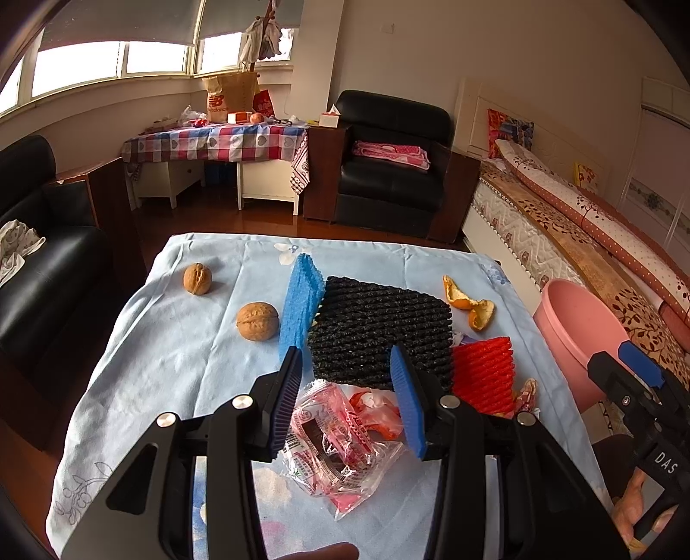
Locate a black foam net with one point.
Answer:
(380,328)

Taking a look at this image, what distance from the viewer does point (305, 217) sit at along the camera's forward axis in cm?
146.6

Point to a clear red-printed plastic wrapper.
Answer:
[345, 440]

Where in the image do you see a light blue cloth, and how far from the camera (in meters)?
(173, 353), 0.201 meters

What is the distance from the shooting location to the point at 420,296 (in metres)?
0.194

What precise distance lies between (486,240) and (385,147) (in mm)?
832

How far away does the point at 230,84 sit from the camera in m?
1.195

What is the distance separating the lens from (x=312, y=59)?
4.403 feet

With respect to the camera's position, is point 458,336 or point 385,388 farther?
point 458,336

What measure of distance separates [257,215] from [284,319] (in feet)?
4.623

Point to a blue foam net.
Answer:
[302, 297]

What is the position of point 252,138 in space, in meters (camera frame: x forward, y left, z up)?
(1.175, 0.490, 0.765)

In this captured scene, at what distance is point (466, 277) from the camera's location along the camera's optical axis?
345mm

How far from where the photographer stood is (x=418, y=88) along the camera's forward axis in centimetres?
148.4

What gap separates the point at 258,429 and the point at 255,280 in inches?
9.75

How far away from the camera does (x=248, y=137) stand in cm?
117.2

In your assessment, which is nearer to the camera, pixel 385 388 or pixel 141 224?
pixel 385 388

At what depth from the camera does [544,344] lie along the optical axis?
0.850 ft

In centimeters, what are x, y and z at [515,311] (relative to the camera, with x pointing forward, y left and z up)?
(30.6, -23.0, -3.6)

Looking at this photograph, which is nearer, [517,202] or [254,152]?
[517,202]

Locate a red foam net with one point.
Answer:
(483, 371)

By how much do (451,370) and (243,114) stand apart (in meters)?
1.695
